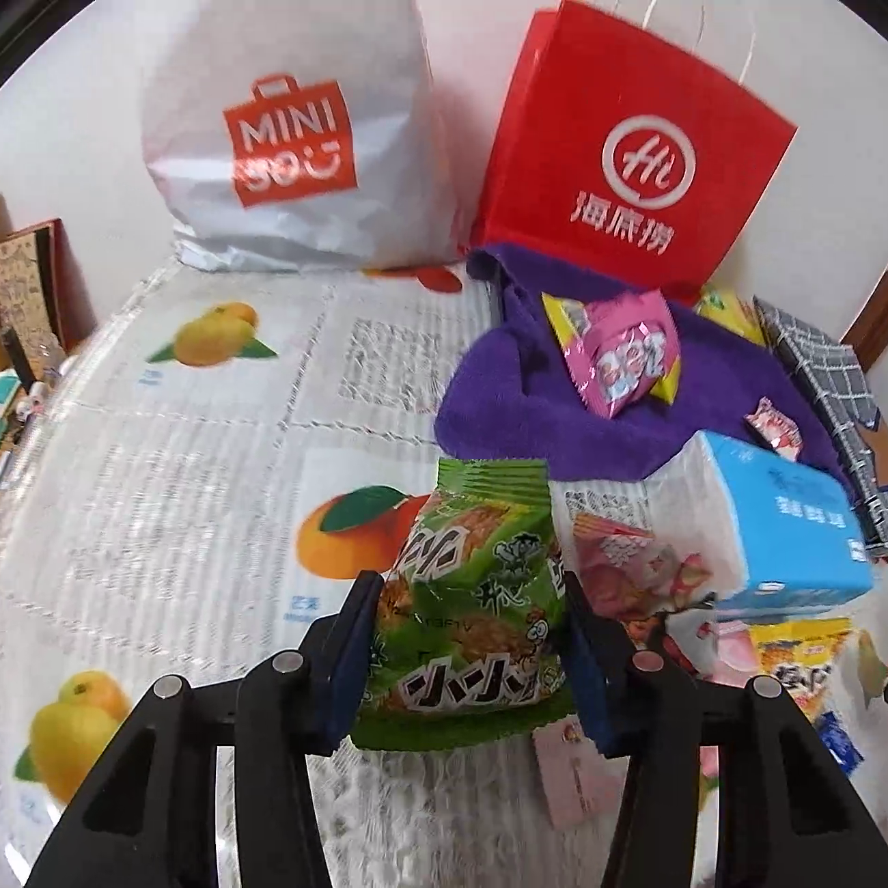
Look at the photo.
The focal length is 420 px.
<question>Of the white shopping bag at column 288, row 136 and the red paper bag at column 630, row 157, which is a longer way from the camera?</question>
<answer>The red paper bag.</answer>
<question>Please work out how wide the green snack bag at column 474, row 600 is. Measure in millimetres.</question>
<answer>44 mm.</answer>
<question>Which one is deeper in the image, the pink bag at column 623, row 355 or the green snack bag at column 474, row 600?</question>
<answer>The pink bag.</answer>
